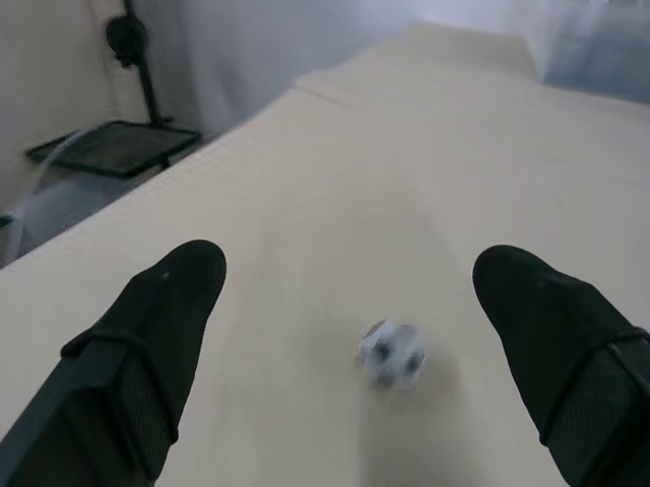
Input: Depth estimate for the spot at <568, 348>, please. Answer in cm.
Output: Approximately 6.9 centimeters.
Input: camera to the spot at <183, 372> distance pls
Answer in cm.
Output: 7.8 centimeters.
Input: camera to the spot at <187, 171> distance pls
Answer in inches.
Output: I'd say 9.6 inches.
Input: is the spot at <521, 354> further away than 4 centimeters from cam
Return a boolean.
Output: true
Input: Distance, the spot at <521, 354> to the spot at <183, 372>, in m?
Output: My estimate is 0.069 meters.
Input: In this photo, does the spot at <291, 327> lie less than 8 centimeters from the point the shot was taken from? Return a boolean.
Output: false
